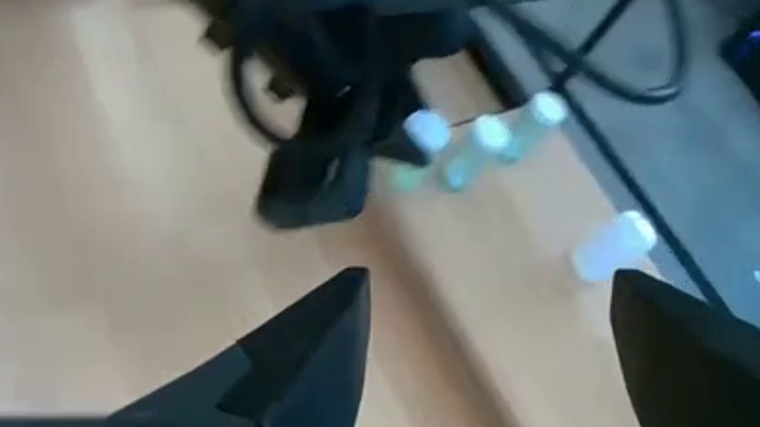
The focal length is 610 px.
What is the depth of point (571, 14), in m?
2.402
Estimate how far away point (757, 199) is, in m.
2.331
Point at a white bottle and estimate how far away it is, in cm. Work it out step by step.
Position in the image: (622, 244)
Opposite edges: (581, 276), (648, 222)
Apparent span = sqrt((648 - 581)^2 + (276 - 222)^2) = 86 px
Actual span ≈ 6.3 cm
Depth = focal length * actual span / apparent span = 610 * 6.3 / 86 = 44.7 cm
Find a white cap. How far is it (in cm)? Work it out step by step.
Position in the image: (425, 126)
Opposite edges: (412, 113), (445, 146)
Apparent span = sqrt((445 - 412)^2 + (146 - 113)^2) = 47 px
Actual span ≈ 2.8 cm
Depth = focal length * actual span / apparent span = 610 * 2.8 / 47 = 36.3 cm
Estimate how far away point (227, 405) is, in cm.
6.1
